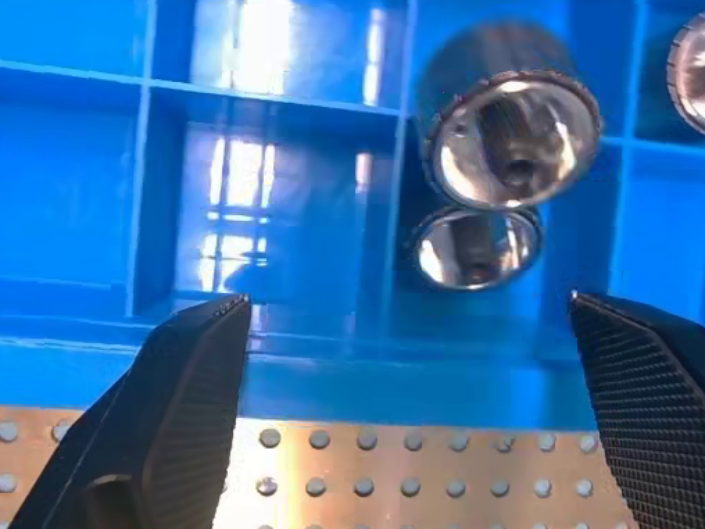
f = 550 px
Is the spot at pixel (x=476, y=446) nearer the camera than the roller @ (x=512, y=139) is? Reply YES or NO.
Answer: NO
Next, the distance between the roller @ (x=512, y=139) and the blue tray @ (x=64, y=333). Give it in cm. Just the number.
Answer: 9.4
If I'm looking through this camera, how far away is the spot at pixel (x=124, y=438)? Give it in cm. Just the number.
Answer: 6.3
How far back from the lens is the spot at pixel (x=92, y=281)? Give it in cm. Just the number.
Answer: 15.0
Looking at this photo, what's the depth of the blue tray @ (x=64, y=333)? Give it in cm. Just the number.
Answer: 10.6
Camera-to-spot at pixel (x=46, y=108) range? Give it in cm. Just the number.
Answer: 14.3
